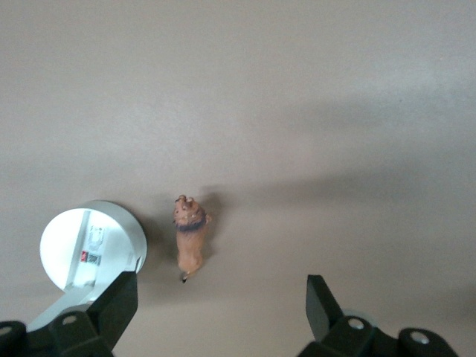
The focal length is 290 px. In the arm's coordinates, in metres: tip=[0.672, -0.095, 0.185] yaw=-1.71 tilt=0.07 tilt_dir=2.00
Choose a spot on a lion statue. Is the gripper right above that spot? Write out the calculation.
Lion statue: pixel (190, 239)
Where the gripper would land: (241, 212)
Offset right in the picture ≈ -0.050 m
Offset up in the picture ≈ -0.015 m
Picture right, in the arm's axes = (cos(yaw), sin(yaw)) = (cos(-1.71), sin(-1.71)) = (-0.139, -0.990)
Picture up, in the arm's axes = (-sin(yaw), cos(yaw)) = (0.990, -0.139)
Move = offset right × picture right + offset up × picture up = -0.050 × (-0.139, -0.990) + (-0.015) × (0.990, -0.139) = (-0.008, 0.052) m
Target = tip + move = (0.672, -0.095) + (-0.008, 0.052) = (0.664, -0.043) m
Length of the move = √((-0.008)² + 0.052²) = 0.053 m
Lined up (within 0.02 m)? 0.053 ≥ 0.02, so no
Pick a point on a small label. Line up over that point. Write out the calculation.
Small label: pixel (89, 244)
Where the gripper would land: (241, 212)
Offset right in the picture ≈ -0.180 m
Offset up in the picture ≈ -0.031 m
Picture right, in the arm's axes = (cos(yaw), sin(yaw)) = (cos(-1.71), sin(-1.71)) = (-0.139, -0.990)
Picture up, in the arm's axes = (-sin(yaw), cos(yaw)) = (0.990, -0.139)
Move = offset right × picture right + offset up × picture up = -0.180 × (-0.139, -0.990) + (-0.031) × (0.990, -0.139) = (-0.006, 0.183) m
Target = tip + move = (0.672, -0.095) + (-0.006, 0.183) = (0.666, 0.088) m
Length of the move = √((-0.006)² + 0.183²) = 0.183 m
Lined up already (within 0.02 m)? 0.183 ≥ 0.02, so no
